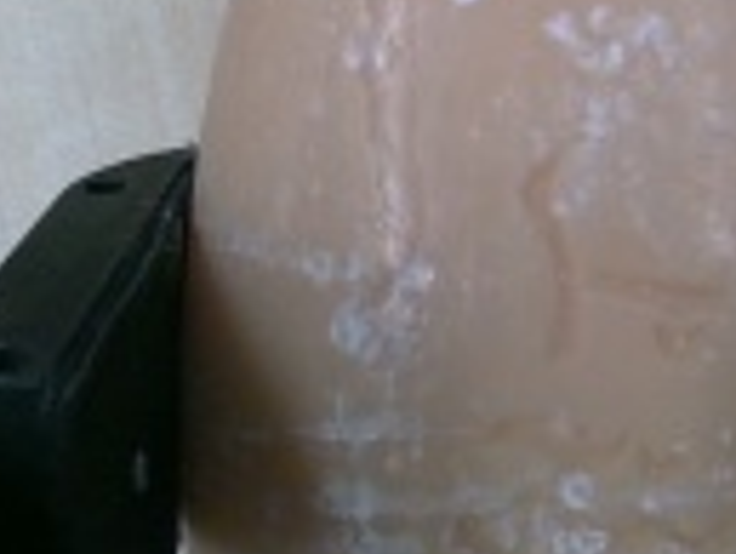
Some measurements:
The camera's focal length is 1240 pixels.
- Tell me the distance between the camera and point (x=453, y=294).
- 7.2 cm.
- Depth to point (x=19, y=299), please.
- 7.5 cm.
- Let me check the distance from point (x=42, y=339) to point (x=77, y=368).
- 0.3 cm.
- How far from the camera would you say point (x=676, y=111) is?
- 6.9 cm.
- What's the depth to point (x=77, y=368)?
- 6.9 cm.
- From this vantage point, how far off is point (x=42, y=339)?
- 7.0 cm.
